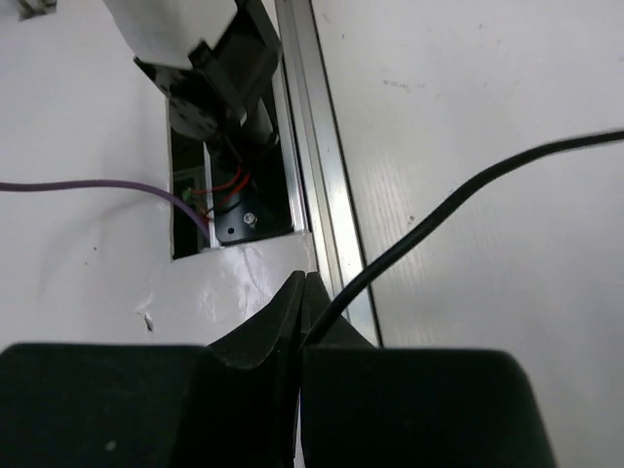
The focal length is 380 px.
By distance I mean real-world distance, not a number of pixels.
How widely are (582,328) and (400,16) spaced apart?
13.46 inches

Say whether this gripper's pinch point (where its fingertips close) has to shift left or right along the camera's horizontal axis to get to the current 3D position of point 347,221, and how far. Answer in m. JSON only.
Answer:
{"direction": "right", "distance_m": 0.029}

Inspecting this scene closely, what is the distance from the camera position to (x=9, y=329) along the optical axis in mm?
347

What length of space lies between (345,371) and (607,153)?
389 millimetres

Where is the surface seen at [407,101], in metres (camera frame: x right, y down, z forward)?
(0.083, -0.125, 0.368)

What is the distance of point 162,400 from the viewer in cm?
3.1

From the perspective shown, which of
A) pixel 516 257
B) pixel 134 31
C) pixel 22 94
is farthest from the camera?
pixel 22 94

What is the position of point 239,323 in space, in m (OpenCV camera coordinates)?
(-0.068, 0.077, 0.318)

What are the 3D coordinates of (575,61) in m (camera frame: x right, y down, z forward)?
(0.241, -0.160, 0.357)

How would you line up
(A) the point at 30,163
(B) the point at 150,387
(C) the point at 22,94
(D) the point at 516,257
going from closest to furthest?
(B) the point at 150,387 < (D) the point at 516,257 < (A) the point at 30,163 < (C) the point at 22,94

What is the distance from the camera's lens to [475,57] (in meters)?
0.373

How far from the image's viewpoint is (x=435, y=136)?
35.2 cm

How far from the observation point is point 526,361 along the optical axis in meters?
0.282

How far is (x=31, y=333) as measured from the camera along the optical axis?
34.3 cm

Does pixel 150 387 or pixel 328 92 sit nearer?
pixel 150 387

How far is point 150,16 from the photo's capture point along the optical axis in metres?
0.199

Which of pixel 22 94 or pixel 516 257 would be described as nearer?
pixel 516 257

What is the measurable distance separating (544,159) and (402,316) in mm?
186

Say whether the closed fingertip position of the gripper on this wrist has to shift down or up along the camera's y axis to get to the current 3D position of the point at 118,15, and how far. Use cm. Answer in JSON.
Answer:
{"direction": "up", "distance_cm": 13.8}

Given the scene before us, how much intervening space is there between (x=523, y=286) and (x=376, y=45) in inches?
10.77

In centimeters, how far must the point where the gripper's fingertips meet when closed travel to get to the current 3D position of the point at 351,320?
17.2

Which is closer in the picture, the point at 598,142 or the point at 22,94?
the point at 598,142

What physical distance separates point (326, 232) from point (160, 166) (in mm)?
184

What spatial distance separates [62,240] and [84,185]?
59 millimetres

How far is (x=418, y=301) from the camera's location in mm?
307

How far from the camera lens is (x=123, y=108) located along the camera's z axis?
1.350 ft

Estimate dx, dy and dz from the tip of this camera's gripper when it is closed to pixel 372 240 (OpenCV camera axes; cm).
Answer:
(5.1, -1.1, 18.0)
